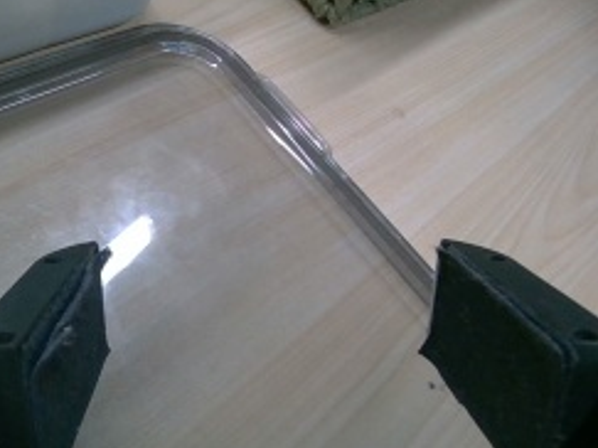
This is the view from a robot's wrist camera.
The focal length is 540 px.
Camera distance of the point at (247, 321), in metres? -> The camera sees the point at (247, 321) at a depth of 0.156 m.
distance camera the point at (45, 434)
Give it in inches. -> The distance between the lens and the point at (45, 434) is 2.6 in.
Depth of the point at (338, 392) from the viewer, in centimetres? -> From the viewpoint of this photo, the point at (338, 392) is 15.9 cm away.
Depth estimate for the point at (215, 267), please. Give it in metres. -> The distance from the camera to the point at (215, 267) is 0.160 m.
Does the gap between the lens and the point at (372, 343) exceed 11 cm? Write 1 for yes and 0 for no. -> 1
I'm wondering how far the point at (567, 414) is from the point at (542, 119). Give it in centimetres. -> The point at (567, 414) lies at a distance from the point at (542, 119) of about 24.7 cm.
